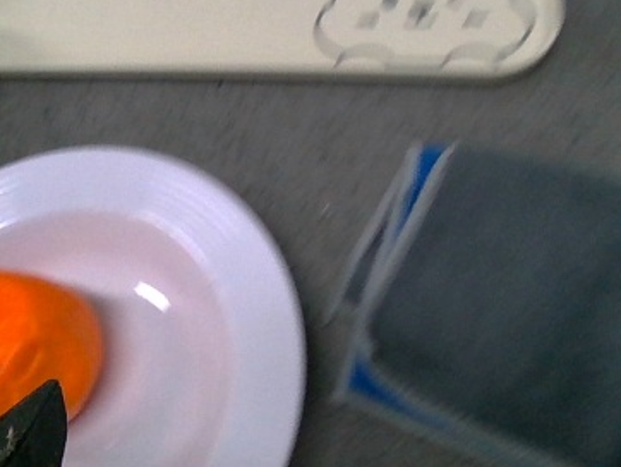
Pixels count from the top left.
Which of the point at [440, 30] and the point at [314, 356] is at the front, depth-wise?
From the camera's viewpoint, the closer of the point at [440, 30] and the point at [314, 356] is the point at [314, 356].
Depth of the point at [282, 136] from the viewer? A rough figure will do.
The camera sees the point at [282, 136] at a depth of 351 millimeters.
Along the viewing direction, how far away is the point at [40, 175]? A rough figure will do.
In camera coordinates, the point at [40, 175] has a depth of 330 millimeters.
Tell me the distance from the viewpoint to the point at [488, 327]. A rough figure will do.
The estimated depth of the point at [488, 327] from the camera is 274 millimeters.
